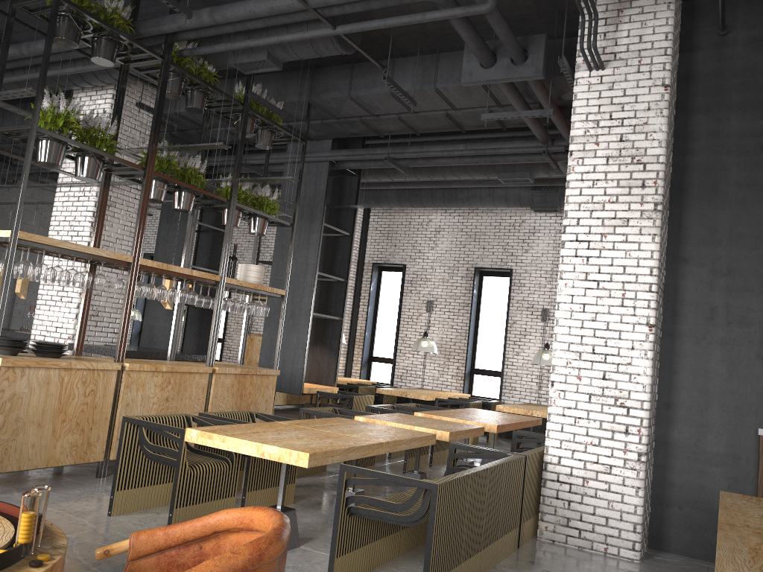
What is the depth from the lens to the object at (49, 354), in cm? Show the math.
Opposite edges: (32, 353), (67, 352)
Real size parallel to the image plane ≈ 29.7 cm
Apparent size = √((67 - 32)² + (353 - 352)²) = 35 px
Focal length ≈ 660 px
Depth = focal length · real size / apparent size = 660 · 29.7 / 35 = 560.1 cm
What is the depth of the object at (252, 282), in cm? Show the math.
Opposite edges: (237, 280), (263, 281)
Real size parallel to the image plane ≈ 31.9 cm
Apparent size = √((263 - 237)² + (281 - 280)²) = 26 px
Depth = focal length · real size / apparent size = 660 · 31.9 / 26 = 809.8 cm
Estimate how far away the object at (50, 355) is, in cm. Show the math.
Opposite edges: (33, 354), (67, 356)
Real size parallel to the image plane ≈ 29.3 cm
Apparent size = √((67 - 33)² + (356 - 354)²) = 34 px
Depth = focal length · real size / apparent size = 660 · 29.3 / 34 = 568.8 cm
